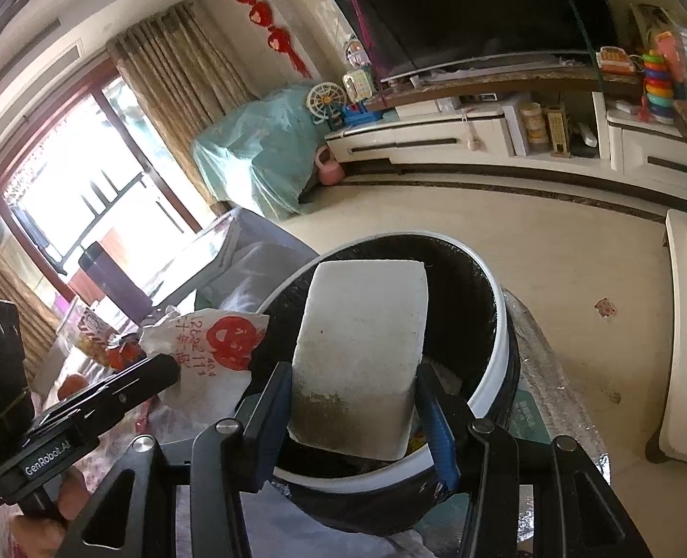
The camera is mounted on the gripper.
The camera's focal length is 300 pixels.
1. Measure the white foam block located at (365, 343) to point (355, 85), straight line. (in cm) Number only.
158.9
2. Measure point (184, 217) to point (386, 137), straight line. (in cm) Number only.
172.3
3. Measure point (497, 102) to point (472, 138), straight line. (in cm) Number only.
18.0
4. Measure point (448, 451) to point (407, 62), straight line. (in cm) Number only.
141.3
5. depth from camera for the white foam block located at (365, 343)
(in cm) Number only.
10.3
